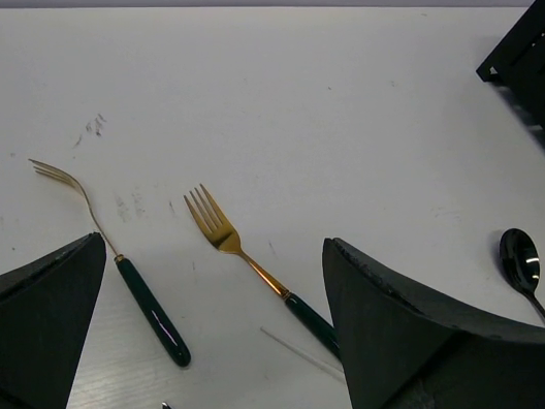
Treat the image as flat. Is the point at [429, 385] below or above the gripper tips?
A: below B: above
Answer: A
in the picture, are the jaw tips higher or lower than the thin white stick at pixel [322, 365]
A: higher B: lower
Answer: A
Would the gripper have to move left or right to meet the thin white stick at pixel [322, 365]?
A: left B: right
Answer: B
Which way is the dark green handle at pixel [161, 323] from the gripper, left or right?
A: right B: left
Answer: B
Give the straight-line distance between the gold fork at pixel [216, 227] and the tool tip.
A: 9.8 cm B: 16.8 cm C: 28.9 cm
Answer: B
